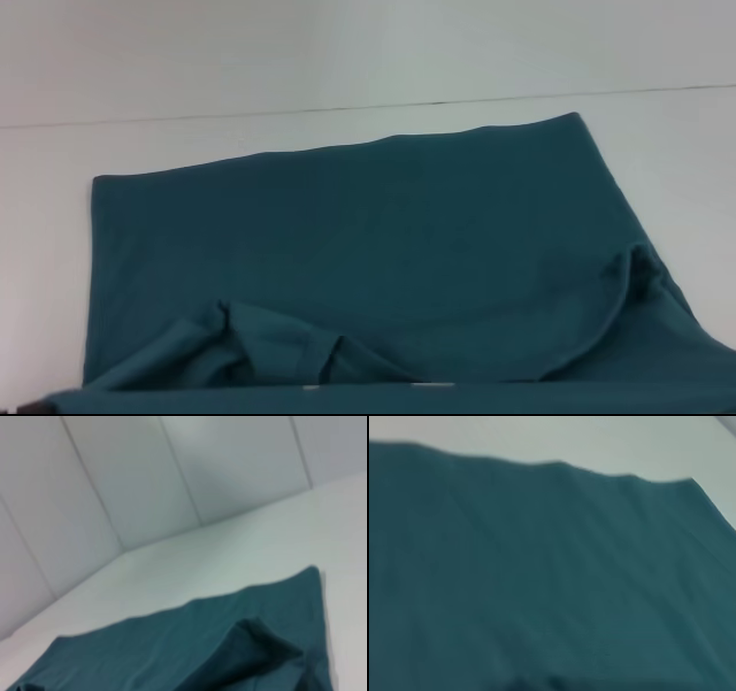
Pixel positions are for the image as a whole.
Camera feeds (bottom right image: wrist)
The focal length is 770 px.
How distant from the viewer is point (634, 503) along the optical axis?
627 millimetres

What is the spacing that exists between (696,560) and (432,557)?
26.7 centimetres

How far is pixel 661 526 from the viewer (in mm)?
619

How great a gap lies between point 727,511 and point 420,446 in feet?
1.241

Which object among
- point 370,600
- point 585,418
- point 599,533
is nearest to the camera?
point 370,600

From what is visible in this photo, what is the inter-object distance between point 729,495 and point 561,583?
413 millimetres

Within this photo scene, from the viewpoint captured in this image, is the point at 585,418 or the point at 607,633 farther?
the point at 585,418

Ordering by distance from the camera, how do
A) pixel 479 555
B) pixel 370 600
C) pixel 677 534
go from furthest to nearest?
pixel 677 534
pixel 479 555
pixel 370 600

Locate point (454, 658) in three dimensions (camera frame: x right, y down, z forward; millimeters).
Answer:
(-43, 46, 348)

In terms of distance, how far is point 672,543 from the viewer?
23.83 inches

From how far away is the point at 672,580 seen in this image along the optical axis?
0.552 m

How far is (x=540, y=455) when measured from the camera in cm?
60.2

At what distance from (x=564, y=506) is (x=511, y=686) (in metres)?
0.212

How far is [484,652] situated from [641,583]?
18.0 centimetres

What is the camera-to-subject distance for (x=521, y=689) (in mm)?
357

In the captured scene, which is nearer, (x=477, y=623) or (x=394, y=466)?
(x=477, y=623)

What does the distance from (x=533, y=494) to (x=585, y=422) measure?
21.7 centimetres

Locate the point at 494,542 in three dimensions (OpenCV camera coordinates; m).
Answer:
(-0.034, -0.007, 0.452)

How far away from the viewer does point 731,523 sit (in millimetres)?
745

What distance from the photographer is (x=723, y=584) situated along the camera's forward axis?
596 millimetres

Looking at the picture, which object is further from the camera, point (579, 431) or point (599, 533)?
point (579, 431)

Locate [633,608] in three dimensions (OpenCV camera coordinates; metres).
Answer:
(0.051, 0.034, 0.486)

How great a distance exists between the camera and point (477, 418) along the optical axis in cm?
58.7
